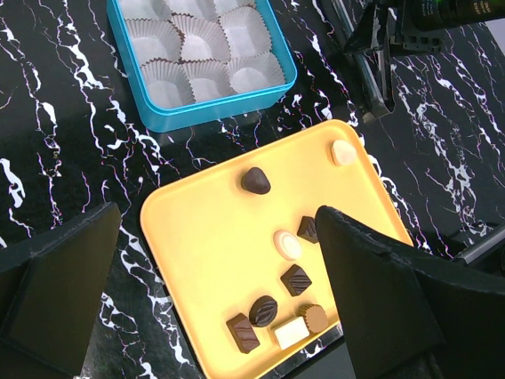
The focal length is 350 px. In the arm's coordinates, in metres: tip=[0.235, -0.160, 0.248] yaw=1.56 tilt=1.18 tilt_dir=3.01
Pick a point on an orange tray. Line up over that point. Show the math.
Orange tray: at (209, 229)
Where the gripper would land: (155, 248)
Error right in the image ≈ 0.059 m
Error up in the image ≈ 0.023 m
Image right, in the arm's axes = (cos(yaw), sin(yaw)) = (cos(1.56), sin(1.56)) = (0.011, 1.000)
Image up, in the arm's axes = (-sin(yaw), cos(yaw)) = (-1.000, 0.011)
Move = error right × image right + error up × image up = 0.059 × (0.011, 1.000) + 0.023 × (-1.000, 0.011) = (-0.022, 0.059) m
Goal = tip + move = (0.235, -0.160) + (-0.022, 0.059) = (0.213, -0.101) m
Distance to move = √((-0.022)² + 0.059²) = 0.063 m
Lined up already (within 0.02 m)? 0.063 ≥ 0.02, so no
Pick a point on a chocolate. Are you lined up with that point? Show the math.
Chocolate: at (239, 325)
Where the gripper would land: (155, 248)
Error right in the image ≈ 0.090 m
Error up in the image ≈ -0.075 m
Image right, in the arm's axes = (cos(yaw), sin(yaw)) = (cos(1.56), sin(1.56)) = (0.011, 1.000)
Image up, in the arm's axes = (-sin(yaw), cos(yaw)) = (-1.000, 0.011)
Move = error right × image right + error up × image up = 0.090 × (0.011, 1.000) + (-0.075) × (-1.000, 0.011) = (0.076, 0.089) m
Goal = tip + move = (0.235, -0.160) + (0.076, 0.089) = (0.311, -0.071) m
Distance to move = √(0.076² + 0.089²) = 0.117 m
Lined up (within 0.02 m)? 0.117 ≥ 0.02, so no
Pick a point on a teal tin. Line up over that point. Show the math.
Teal tin: at (223, 107)
Where the gripper would land: (155, 248)
Error right in the image ≈ 0.061 m
Error up in the image ≈ 0.156 m
Image right, in the arm's axes = (cos(yaw), sin(yaw)) = (cos(1.56), sin(1.56)) = (0.011, 1.000)
Image up, in the arm's axes = (-sin(yaw), cos(yaw)) = (-1.000, 0.011)
Move = error right × image right + error up × image up = 0.061 × (0.011, 1.000) + 0.156 × (-1.000, 0.011) = (-0.155, 0.063) m
Goal = tip + move = (0.235, -0.160) + (-0.155, 0.063) = (0.080, -0.097) m
Distance to move = √((-0.155)² + 0.063²) = 0.167 m
Lined up already (within 0.02 m)? 0.167 ≥ 0.02, so no
